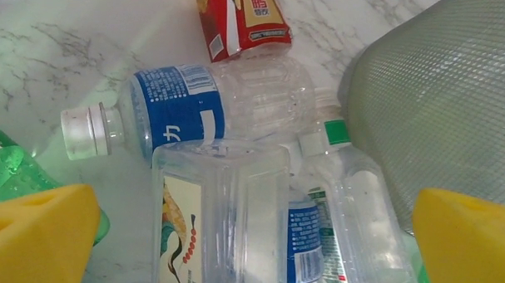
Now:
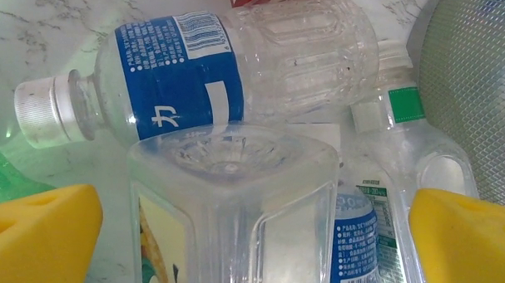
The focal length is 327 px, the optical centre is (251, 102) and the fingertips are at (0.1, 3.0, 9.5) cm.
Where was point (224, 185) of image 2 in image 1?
[226, 158]
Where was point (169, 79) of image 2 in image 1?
[176, 107]
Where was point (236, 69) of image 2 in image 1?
[220, 102]
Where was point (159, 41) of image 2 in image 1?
[169, 82]
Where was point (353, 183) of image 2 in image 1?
[302, 193]
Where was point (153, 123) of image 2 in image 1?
[164, 137]
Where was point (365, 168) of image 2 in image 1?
[310, 182]
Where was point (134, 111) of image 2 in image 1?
[151, 129]
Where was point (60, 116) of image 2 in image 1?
[94, 134]
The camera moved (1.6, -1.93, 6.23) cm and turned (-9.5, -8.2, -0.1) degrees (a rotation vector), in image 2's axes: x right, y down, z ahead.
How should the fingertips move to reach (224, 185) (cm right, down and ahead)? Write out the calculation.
Same point in image 1: (226, 158)
Lens distortion: small
Without the rotation = (226, 158) rotated by (9.5, 8.2, 0.1) degrees = (273, 103)
Disparity in y = 103 - 185 = -82 px
Pixels from centre = 103 - 102 = 1 px
Depth = (focal length × move down - pixels from centre × move ahead) / disparity = (327 × (-1.93) - 1 × 6.23) / (-82) = (-631.11 - 6.23) / (-82) = -637.34 / (-82) = 7.8 cm
Right of the camera = (x - centre x) × depth / focal length = (224 - 251) × 7.8 / 327 = -0.6 cm
Down from the camera = (y - centre y) × depth / focal length = (185 - 102) × 7.8 / 327 = 2.0 cm
Offset = (right, down, depth) - fingertips = (-0.6, 2.0, 7.8) - (0.1, 3.0, 9.5) = (-0.7, -1.0, -1.7) cm
Would the fingertips close on that exact spot? maybe
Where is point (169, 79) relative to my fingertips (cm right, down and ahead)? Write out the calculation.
Same point in image 1: (176, 107)
Lens distortion: small
Without the rotation = (176, 107) rotated by (9.5, 8.2, 0.1) degrees = (224, 53)
Disparity in x = 224 - 169 = 55 px
Pixels from centre = 224 - 251 = -27 px
Depth = (focal length × move right - pixels from centre × move ahead) / disparity = (327 × 1.6 - (-27) × 6.23) / 55 = (523.2 - (-168.21)) / 55 = 691.41 / 55 = 12.6 cm
Right of the camera = (x - centre x) × depth / focal length = (169 - 251) × 12.6 / 327 = -3.2 cm
Down from the camera = (y - centre y) × depth / focal length = (79 - 102) × 12.6 / 327 = -0.9 cm
Offset = (right, down, depth) - fingertips = (-3.2, -0.9, 12.6) - (0.1, 3.0, 9.5) = (-3.3, -3.9, 3.1) cm
Would the fingertips close on that exact spot? no
